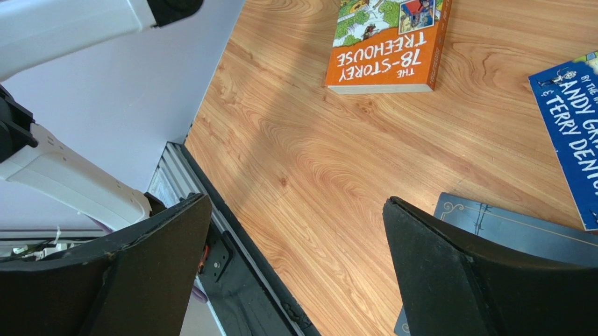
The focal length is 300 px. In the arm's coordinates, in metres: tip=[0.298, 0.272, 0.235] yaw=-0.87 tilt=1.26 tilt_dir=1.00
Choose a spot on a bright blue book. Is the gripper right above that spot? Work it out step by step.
Bright blue book: pixel (563, 85)
Where the gripper would land: (439, 224)
Error right in the picture: about 0.116 m
Error up in the picture: about 0.100 m
Picture right, in the arm's axes = (cos(yaw), sin(yaw)) = (cos(-0.87), sin(-0.87)) = (0.645, -0.764)
Picture up, in the arm's axes = (-sin(yaw), cos(yaw)) = (0.764, 0.645)
Move = error right * picture right + error up * picture up = 0.116 * (0.645, -0.764) + 0.100 * (0.764, 0.645) = (0.151, -0.024) m
Target = tip + move = (0.298, 0.272) + (0.151, -0.024) = (0.449, 0.248) m
Length of the move = sqrt(0.151^2 + (-0.024)^2) = 0.153 m
Lined up (within 0.02 m)? 0.153 >= 0.02, so no
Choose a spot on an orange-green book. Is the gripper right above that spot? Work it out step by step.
Orange-green book: pixel (391, 31)
Where the gripper would land: (439, 224)
Error right in the picture: about -0.016 m
Error up in the picture: about 0.220 m
Picture right, in the arm's axes = (cos(yaw), sin(yaw)) = (cos(-0.87), sin(-0.87)) = (0.645, -0.764)
Picture up, in the arm's axes = (-sin(yaw), cos(yaw)) = (0.764, 0.645)
Move = error right * picture right + error up * picture up = -0.016 * (0.645, -0.764) + 0.220 * (0.764, 0.645) = (0.158, 0.154) m
Target = tip + move = (0.298, 0.272) + (0.158, 0.154) = (0.456, 0.426) m
Length of the move = sqrt(0.158^2 + 0.154^2) = 0.221 m
Lined up (within 0.02 m)? 0.221 >= 0.02, so no
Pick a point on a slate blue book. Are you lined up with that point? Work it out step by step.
Slate blue book: pixel (549, 241)
Where the gripper would land: (439, 224)
Error right in the picture: about 0.085 m
Error up in the picture: about -0.018 m
Picture right, in the arm's axes = (cos(yaw), sin(yaw)) = (cos(-0.87), sin(-0.87)) = (0.645, -0.764)
Picture up, in the arm's axes = (-sin(yaw), cos(yaw)) = (0.764, 0.645)
Move = error right * picture right + error up * picture up = 0.085 * (0.645, -0.764) + (-0.018) * (0.764, 0.645) = (0.041, -0.077) m
Target = tip + move = (0.298, 0.272) + (0.041, -0.077) = (0.339, 0.195) m
Length of the move = sqrt(0.041^2 + (-0.077)^2) = 0.087 m
Lined up (within 0.02 m)? 0.087 >= 0.02, so no
